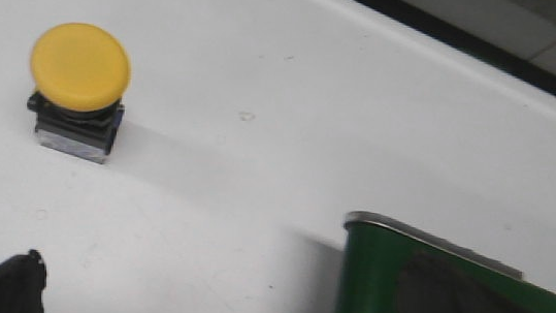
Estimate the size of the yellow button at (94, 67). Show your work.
Physical span ≈ 3.7 cm
Edges: (31, 67), (129, 67)
Span in pixels = 129 - 31 = 98 px
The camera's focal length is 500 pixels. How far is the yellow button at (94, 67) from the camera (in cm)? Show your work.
Distance from the camera = focal length · physical span / span in pixels = 500 · 3.7 / 98 = 18.9 cm
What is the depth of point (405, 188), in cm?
31.3
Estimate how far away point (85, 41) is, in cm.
20.3
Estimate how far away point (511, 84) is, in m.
0.364
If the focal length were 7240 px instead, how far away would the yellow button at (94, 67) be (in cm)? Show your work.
Distance from the camera = focal length · physical span / span in pixels = 7240 · 3.7 / 98 = 273.3 cm
